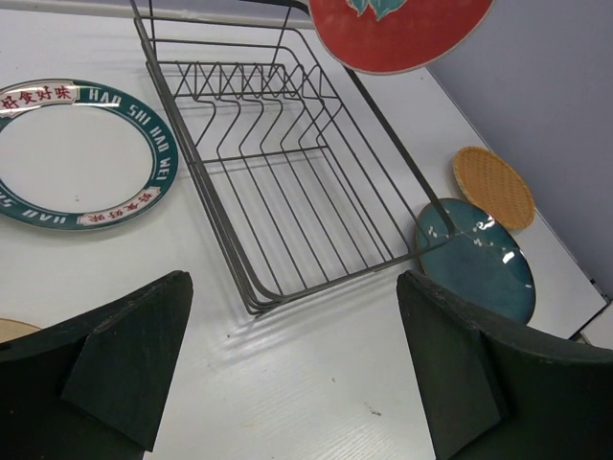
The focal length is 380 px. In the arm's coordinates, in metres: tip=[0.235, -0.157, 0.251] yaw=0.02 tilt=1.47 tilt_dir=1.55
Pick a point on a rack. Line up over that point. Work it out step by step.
Rack: pixel (288, 172)
Going straight down, the gripper lands at: (203, 389)
Gap right in the image ≈ 0.071 m
Gap up in the image ≈ 0.280 m
Image right, in the arm's axes = (cos(yaw), sin(yaw)) = (cos(0.02), sin(0.02)) = (1.000, 0.020)
Image up, in the arm's axes = (-sin(yaw), cos(yaw)) = (-0.020, 1.000)
Move = gap right * image right + gap up * image up = 0.071 * (1.000, 0.020) + 0.280 * (-0.020, 1.000) = (0.065, 0.281) m
Goal = tip + move = (0.235, -0.157) + (0.065, 0.281) = (0.300, 0.124) m
Distance to move = sqrt(0.065^2 + 0.281^2) = 0.288 m
Lined up already (within 0.02 m)? 0.288 >= 0.02, so no
